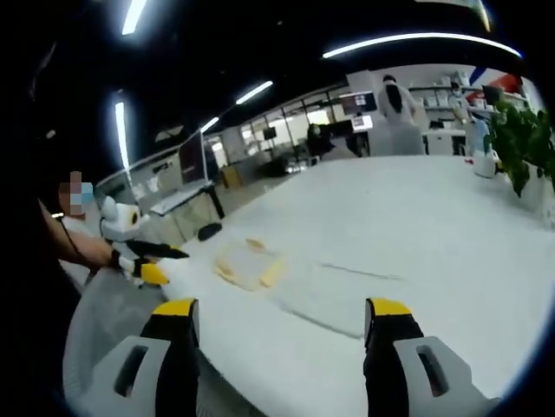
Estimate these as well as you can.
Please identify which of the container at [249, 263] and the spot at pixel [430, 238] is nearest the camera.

The spot at pixel [430, 238].

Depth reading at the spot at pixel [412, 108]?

Roughly 173.2 centimetres.

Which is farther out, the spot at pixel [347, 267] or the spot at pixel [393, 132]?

The spot at pixel [393, 132].

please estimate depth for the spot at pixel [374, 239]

Roughly 33.2 centimetres.

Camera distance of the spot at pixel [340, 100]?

Roughly 280.0 centimetres.

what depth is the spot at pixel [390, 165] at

Roughly 76.3 centimetres.

